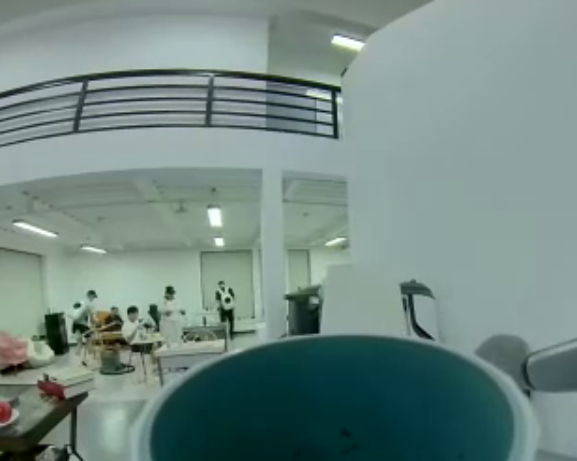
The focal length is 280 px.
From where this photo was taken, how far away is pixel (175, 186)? 3.848 metres
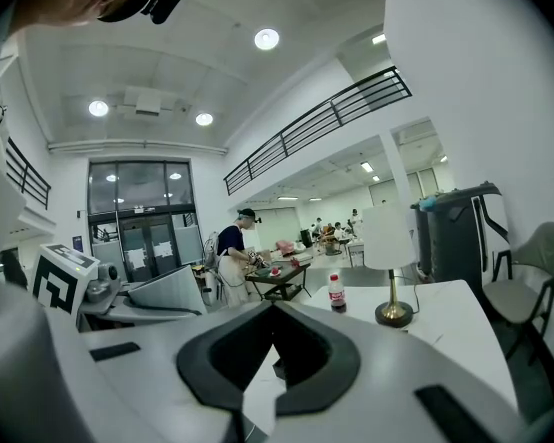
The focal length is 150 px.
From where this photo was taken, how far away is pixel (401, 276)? 1.922 metres
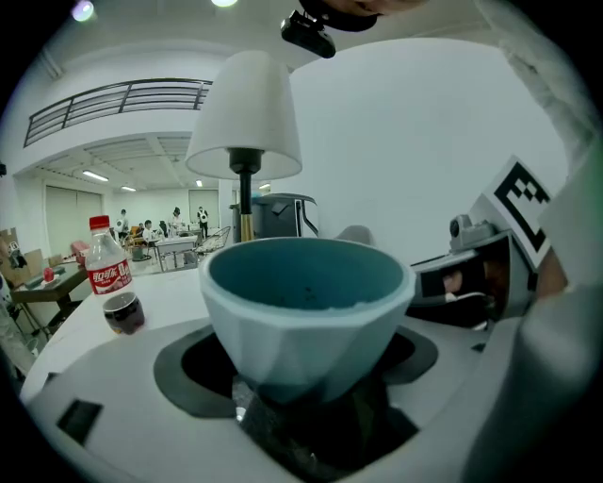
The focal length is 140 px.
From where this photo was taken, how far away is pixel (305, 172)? 1.813 metres
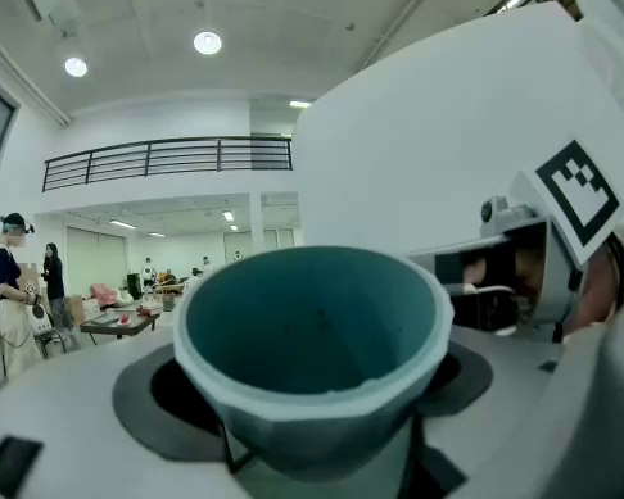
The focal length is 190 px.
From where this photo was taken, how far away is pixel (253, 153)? 3.670 metres
